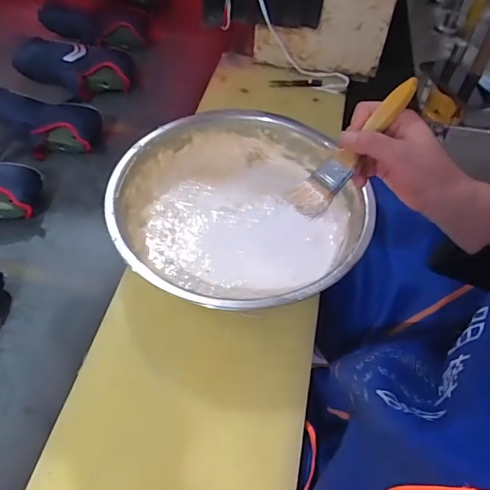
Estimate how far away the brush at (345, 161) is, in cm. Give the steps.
Edge pixels: (417, 84), (294, 207)
Actual size parallel to the image plane ≈ 16.4 cm
Size in pixels = √((417 - 294)² + (207 - 84)²) = 174 px
Focal length ≈ 440 px
Distance = focal length · actual size / size in pixels = 440 · 16.4 / 174 = 41.5 cm
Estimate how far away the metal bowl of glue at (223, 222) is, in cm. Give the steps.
Edge pixels: (103, 209), (375, 209)
Actual size parallel to the image plane ≈ 37.0 cm
Size in pixels = 375 - 103 = 272 px
Distance = focal length · actual size / size in pixels = 440 · 37.0 / 272 = 59.9 cm
